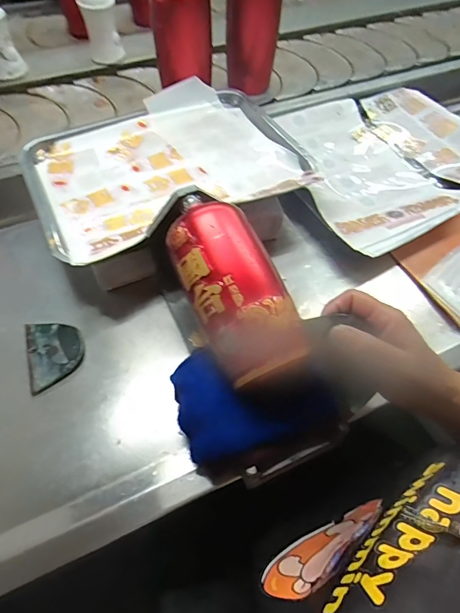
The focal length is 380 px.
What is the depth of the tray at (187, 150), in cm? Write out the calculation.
Endpoints: (46, 239), (301, 146)
True size: about 36.4 cm
Size in pixels = sqrt((301 - 46)^2 + (239 - 146)^2) = 271 px
Distance = focal length * true size / size in pixels = 380 * 36.4 / 271 = 51.0 cm
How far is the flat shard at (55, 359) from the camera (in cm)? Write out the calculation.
Endpoints: (35, 323), (35, 396)
True size: about 7.9 cm
Size in pixels = 396 - 323 = 73 px
Distance = focal length * true size / size in pixels = 380 * 7.9 / 73 = 41.1 cm
